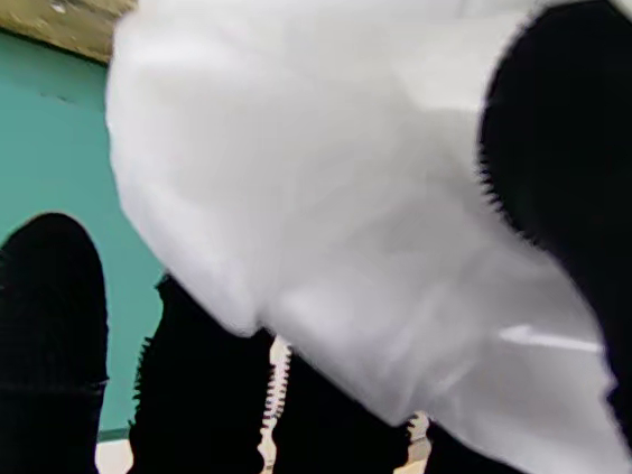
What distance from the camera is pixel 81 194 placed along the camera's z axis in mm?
230

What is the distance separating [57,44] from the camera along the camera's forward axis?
218 millimetres

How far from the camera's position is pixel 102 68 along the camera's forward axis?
9.20 inches

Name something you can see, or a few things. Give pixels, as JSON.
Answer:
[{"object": "white glove", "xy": [386, 183]}]

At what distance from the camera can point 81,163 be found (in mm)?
229

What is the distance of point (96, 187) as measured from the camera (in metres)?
0.234
